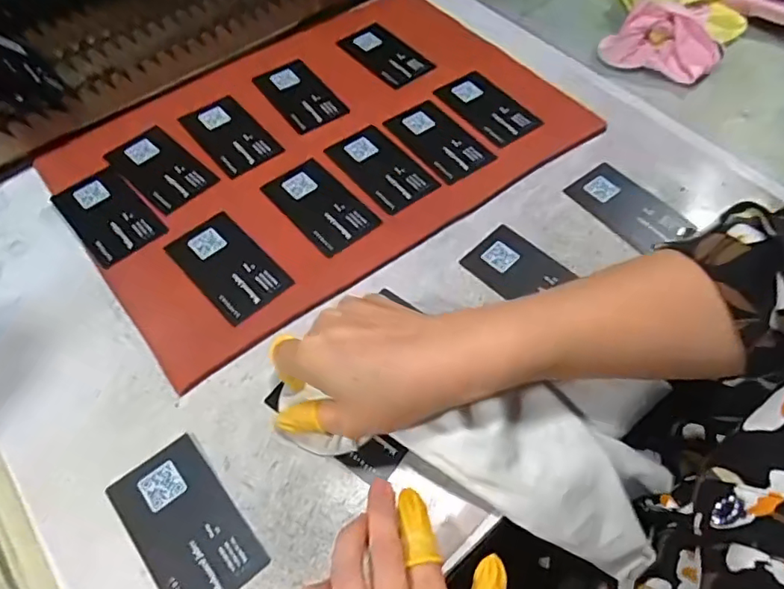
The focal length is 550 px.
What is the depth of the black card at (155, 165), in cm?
42.2
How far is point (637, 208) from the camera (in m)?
0.404
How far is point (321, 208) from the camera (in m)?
0.398
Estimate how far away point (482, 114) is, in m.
0.453
